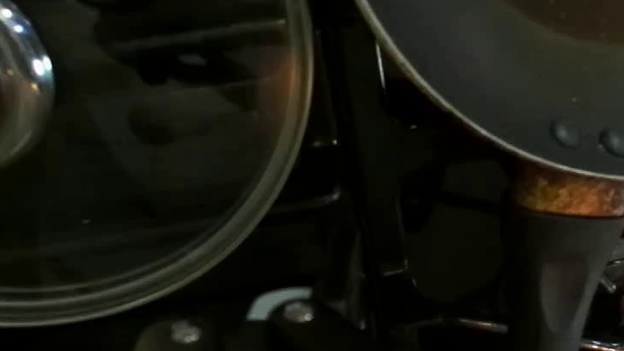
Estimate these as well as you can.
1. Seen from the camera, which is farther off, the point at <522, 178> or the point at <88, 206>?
The point at <88, 206> is more distant.
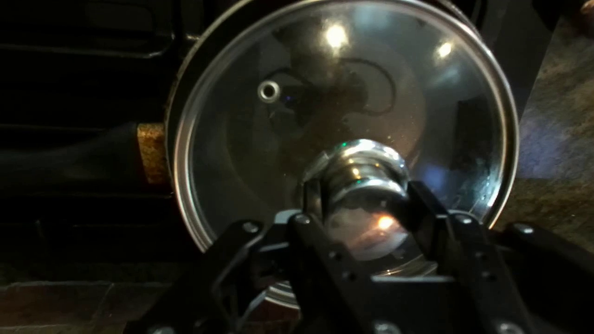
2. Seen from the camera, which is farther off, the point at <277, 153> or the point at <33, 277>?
The point at <33, 277> is more distant.
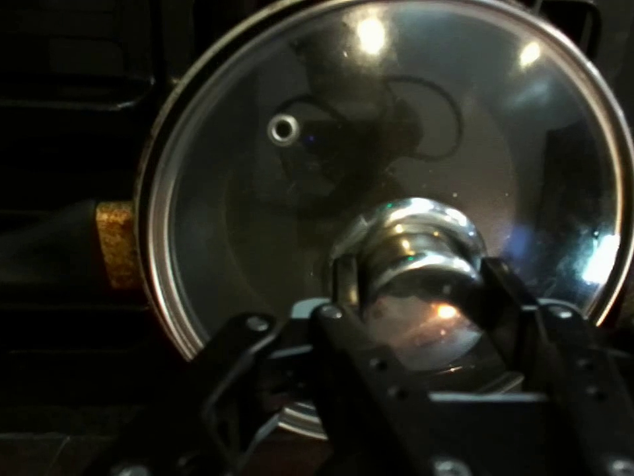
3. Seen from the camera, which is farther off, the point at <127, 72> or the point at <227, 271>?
The point at <127, 72> is more distant.
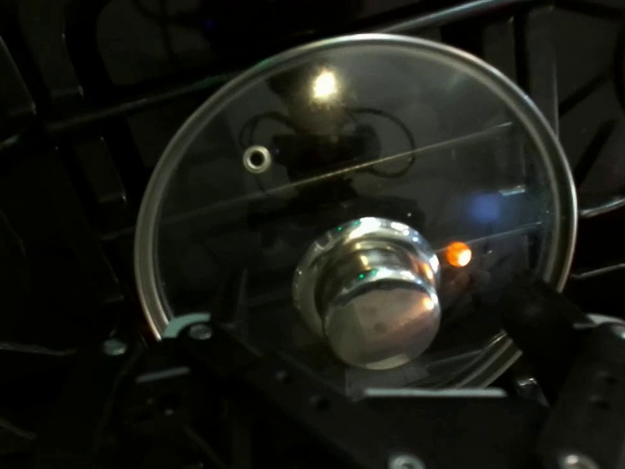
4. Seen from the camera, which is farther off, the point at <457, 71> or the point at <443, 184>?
The point at <443, 184> is more distant.
